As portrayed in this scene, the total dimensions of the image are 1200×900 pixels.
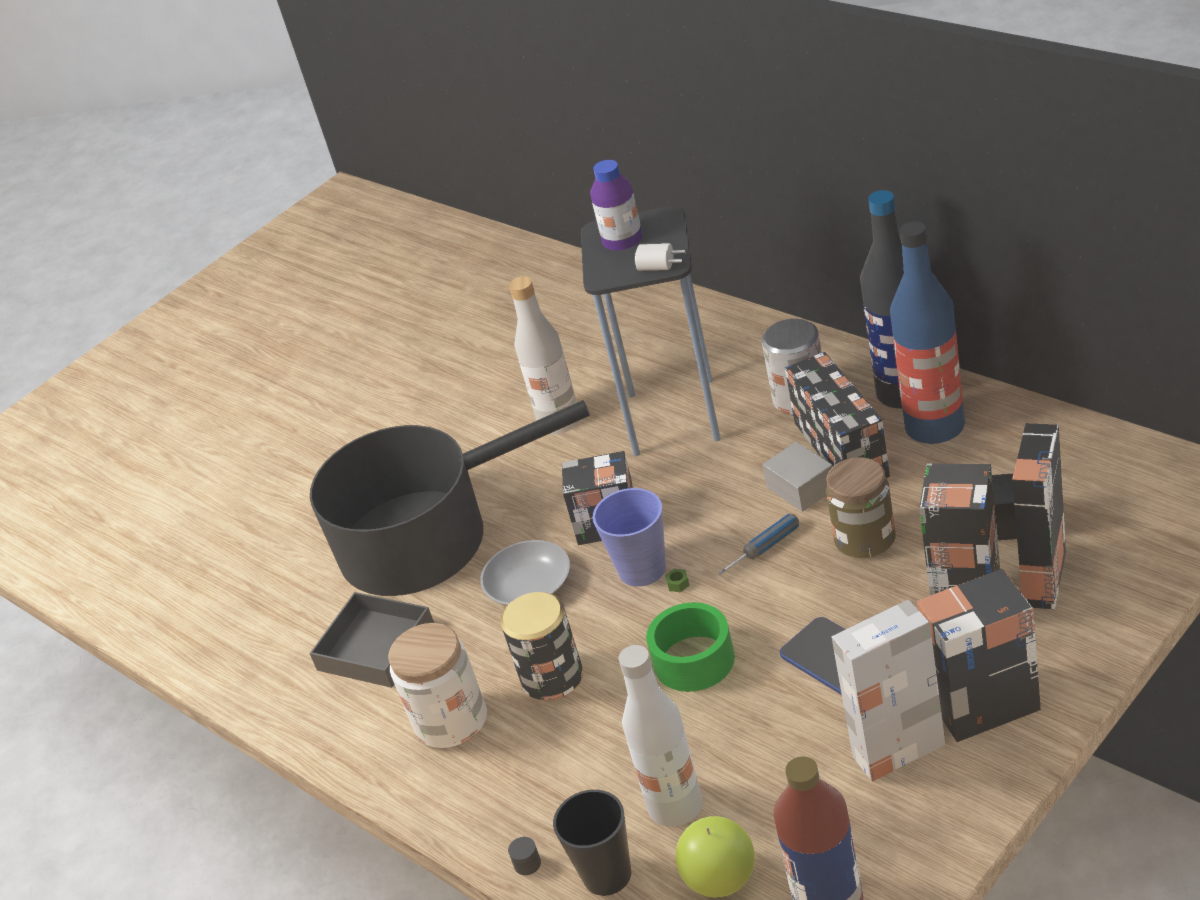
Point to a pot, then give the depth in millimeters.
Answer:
(401, 491), 2405 millimeters

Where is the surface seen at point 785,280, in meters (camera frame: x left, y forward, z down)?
(-0.258, 2.508, -0.235)

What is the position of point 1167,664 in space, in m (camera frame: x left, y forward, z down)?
(-0.774, 2.464, 0.293)

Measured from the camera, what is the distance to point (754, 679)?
6.679ft

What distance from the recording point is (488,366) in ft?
8.53

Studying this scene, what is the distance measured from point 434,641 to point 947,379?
0.71 m

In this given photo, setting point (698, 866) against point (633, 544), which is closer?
point (698, 866)

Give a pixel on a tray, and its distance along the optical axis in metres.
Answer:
[366,637], 2.214 metres

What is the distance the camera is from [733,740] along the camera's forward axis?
1.97 meters

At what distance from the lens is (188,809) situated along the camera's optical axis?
117.98 inches

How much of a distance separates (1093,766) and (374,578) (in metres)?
1.15

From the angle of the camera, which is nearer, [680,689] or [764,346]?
[680,689]

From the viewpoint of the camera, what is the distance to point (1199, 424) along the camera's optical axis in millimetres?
2158

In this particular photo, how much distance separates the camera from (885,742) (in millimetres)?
1865

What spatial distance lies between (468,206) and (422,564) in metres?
0.88

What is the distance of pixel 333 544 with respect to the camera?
7.387ft

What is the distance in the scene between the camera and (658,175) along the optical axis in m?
2.55

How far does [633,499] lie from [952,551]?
16.28 inches

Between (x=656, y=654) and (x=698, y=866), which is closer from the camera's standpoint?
(x=698, y=866)
